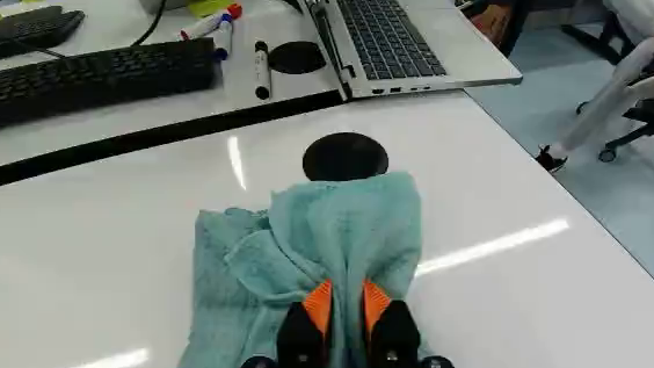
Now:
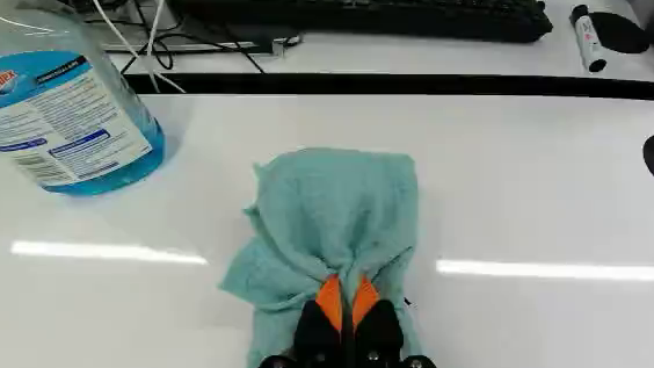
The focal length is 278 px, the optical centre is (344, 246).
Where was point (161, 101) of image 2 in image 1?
out of view
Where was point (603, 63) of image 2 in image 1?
[264, 89]
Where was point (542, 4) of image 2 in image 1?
[221, 50]
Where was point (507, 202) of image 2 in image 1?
[147, 248]
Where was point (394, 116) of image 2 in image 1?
[52, 191]
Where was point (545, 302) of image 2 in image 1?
[160, 347]
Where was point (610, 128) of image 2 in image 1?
[274, 145]
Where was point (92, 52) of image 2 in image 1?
out of view
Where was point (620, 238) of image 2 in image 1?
hidden
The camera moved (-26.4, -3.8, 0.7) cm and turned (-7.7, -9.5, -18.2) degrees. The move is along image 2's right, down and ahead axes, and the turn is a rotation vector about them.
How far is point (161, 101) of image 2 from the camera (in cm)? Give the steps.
In image 1: out of view, so can't triangulate
Estimated depth ≈ 30.5 cm
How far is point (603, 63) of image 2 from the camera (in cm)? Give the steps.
In image 1: (264, 89)
Lens distortion: too large to triangulate
Estimated depth ≈ 30.2 cm
